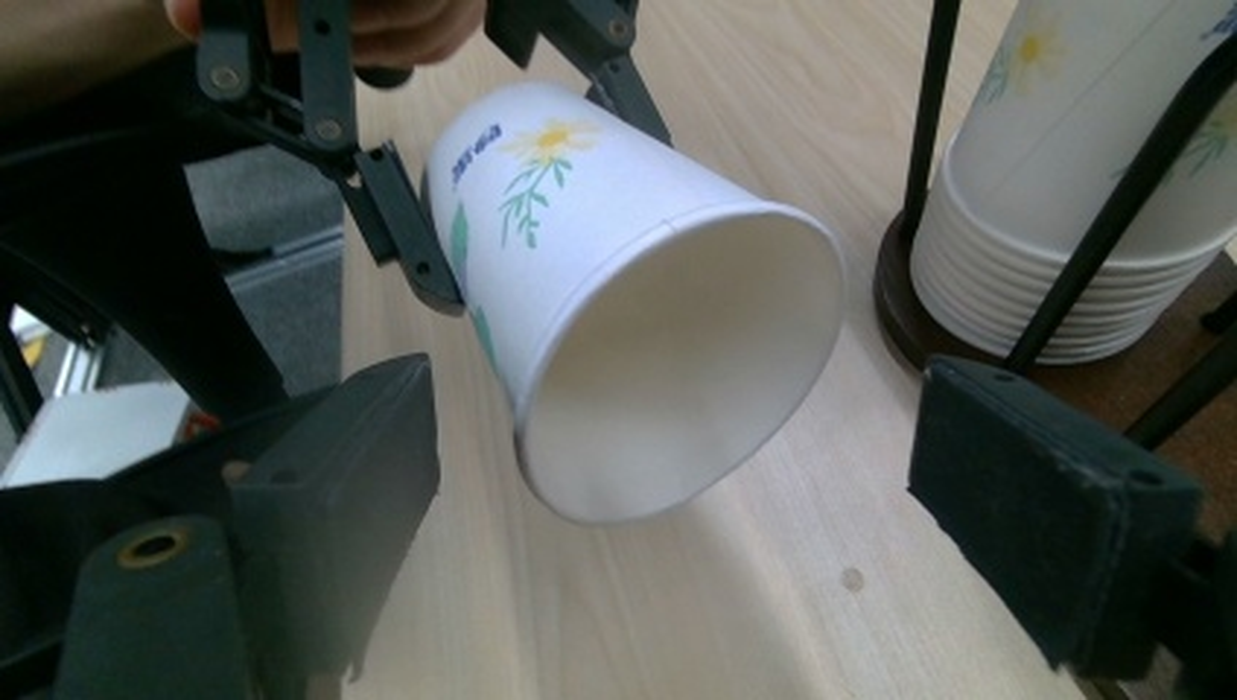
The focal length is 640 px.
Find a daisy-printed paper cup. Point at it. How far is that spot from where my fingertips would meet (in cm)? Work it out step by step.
Where the fingertips would meet: at (667, 386), depth ≈ 11.2 cm
Daisy-printed paper cup: at (570, 255), depth ≈ 9.0 cm
Ahead = object depth − fingertip depth = 9.0 − 11.2 = -2.2 cm
Right of the fingertips ≈ -1.5 cm
Down from the fingertips ≈ -2.0 cm
Total distance = √(ahead² + right² + down²) = √((-2.2)² + (-1.5)² + (-2.0)²) = 3.3 cm
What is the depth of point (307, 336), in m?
1.211
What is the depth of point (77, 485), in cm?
30.5
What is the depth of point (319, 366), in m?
1.166
